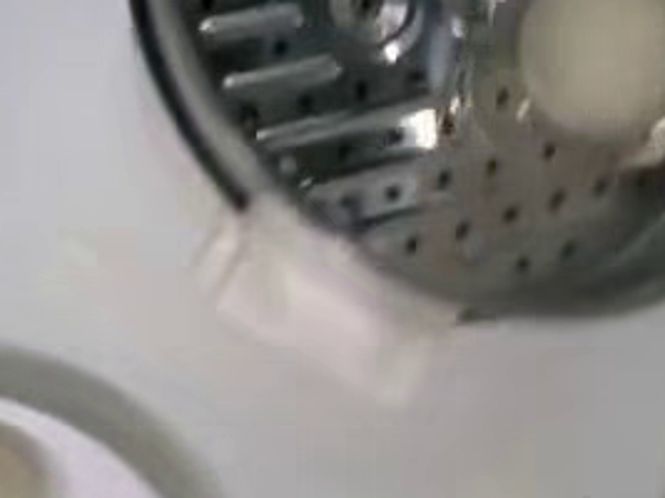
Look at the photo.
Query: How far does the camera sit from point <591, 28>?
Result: Approximately 0.357 m.
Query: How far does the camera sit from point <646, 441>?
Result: Approximately 0.536 m.
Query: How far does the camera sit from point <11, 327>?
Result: Approximately 0.450 m.
